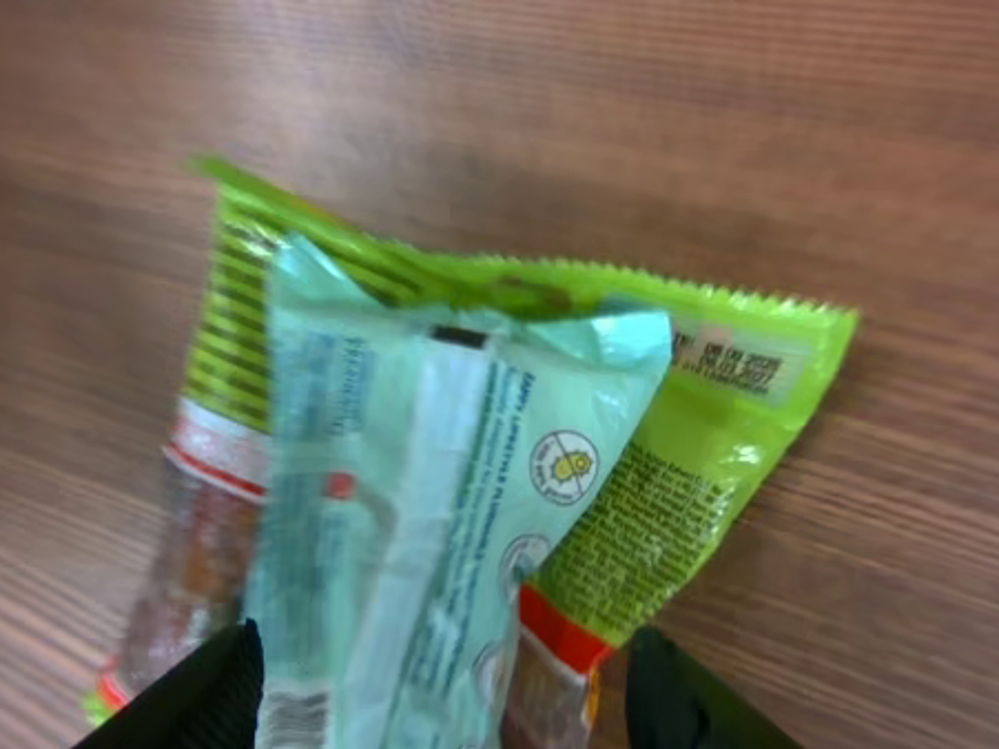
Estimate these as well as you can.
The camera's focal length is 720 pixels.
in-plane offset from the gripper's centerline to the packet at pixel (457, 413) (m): 0.002 right, 0.015 up
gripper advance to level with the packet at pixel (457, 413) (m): 0.045
